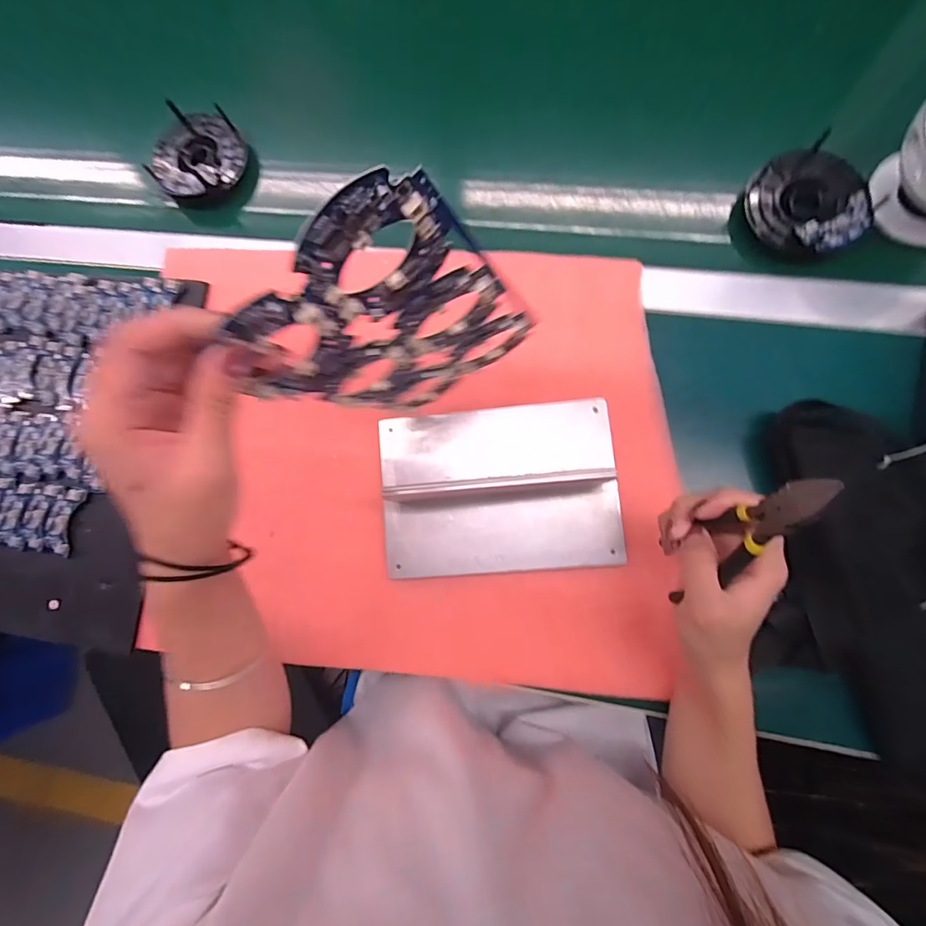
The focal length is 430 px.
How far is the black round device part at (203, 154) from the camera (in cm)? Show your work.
Endpoints: (215, 106), (215, 207)
Physical size ≈ 10.7 cm
Size in pixels = 207 - 106 = 101 px
Depth = focal length × physical size / size in pixels = 430 × 10.7 / 101 = 45.6 cm
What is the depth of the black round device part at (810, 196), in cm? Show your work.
Endpoints: (732, 238), (859, 172)
Physical size ≈ 13.1 cm
Size in pixels = √((859 - 732)² + (238 - 172)²) = 143 px
Depth = focal length × physical size / size in pixels = 430 × 13.1 / 143 = 39.4 cm
